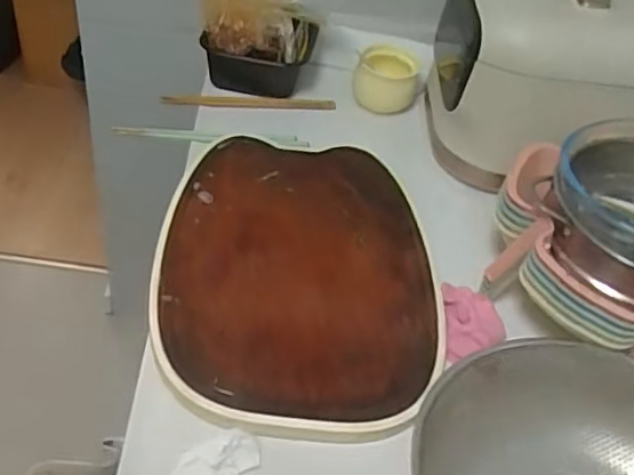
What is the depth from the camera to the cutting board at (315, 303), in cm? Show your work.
Opposite edges: (302, 149), (302, 435)
Physical size across the view ~ 29.9 cm
Size in the image = 435 - 149 = 286 px
Focal length ~ 670 px
Distance = focal length * physical size / size in the image = 670 * 29.9 / 286 = 70.0 cm
